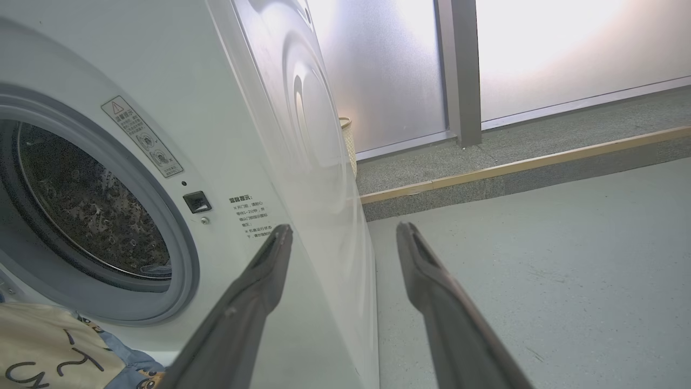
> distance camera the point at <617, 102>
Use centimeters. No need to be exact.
Approximately 105cm.
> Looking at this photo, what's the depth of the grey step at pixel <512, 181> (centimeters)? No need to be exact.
Approximately 91cm.
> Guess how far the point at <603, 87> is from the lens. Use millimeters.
Approximately 1082mm.
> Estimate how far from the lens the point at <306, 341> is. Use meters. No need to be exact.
Approximately 0.34m.
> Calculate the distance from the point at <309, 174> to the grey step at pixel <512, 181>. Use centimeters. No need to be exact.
Approximately 86cm.
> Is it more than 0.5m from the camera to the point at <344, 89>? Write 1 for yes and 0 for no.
1
